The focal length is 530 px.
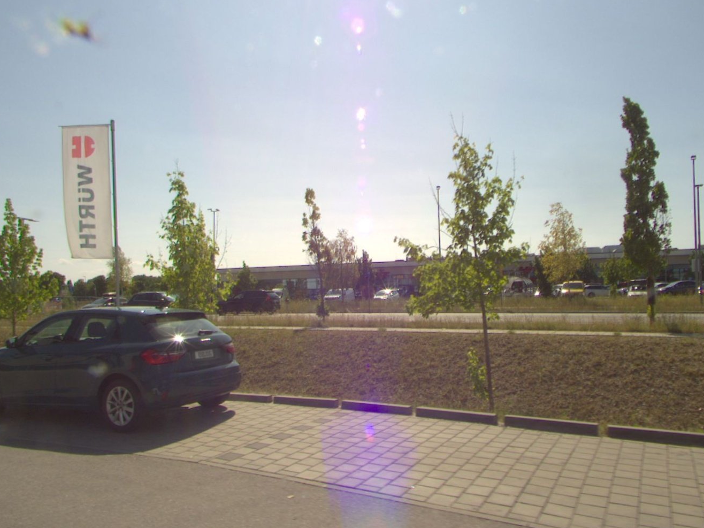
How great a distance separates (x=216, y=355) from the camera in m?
6.86

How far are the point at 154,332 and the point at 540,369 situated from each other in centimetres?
966

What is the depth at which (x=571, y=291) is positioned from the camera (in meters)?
37.4

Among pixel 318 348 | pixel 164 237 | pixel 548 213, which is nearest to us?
pixel 164 237

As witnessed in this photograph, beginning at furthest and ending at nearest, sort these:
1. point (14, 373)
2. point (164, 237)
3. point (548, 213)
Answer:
point (548, 213)
point (164, 237)
point (14, 373)

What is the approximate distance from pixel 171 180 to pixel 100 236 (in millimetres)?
3755

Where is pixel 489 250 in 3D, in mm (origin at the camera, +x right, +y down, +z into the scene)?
(2761, -250, 10516)

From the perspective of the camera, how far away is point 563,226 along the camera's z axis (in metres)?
37.2

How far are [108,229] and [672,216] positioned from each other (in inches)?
691

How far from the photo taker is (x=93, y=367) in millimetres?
6225

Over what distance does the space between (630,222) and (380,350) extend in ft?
29.5

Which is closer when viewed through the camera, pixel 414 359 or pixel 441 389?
pixel 441 389

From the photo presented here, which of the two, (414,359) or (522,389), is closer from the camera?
(522,389)

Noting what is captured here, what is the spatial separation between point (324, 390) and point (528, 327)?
301 inches

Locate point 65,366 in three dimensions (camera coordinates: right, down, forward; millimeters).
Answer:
(-3499, 1206, 6435)

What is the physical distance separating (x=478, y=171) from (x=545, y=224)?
30094 mm

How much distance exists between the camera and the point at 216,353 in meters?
6.86

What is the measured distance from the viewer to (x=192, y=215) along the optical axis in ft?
47.2

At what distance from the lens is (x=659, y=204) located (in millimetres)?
16544

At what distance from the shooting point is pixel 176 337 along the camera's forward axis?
6.31 m

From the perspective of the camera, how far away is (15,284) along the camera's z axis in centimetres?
1635

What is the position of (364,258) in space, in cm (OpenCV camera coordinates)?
(122, -46, 4977)

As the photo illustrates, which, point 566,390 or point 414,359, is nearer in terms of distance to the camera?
point 566,390
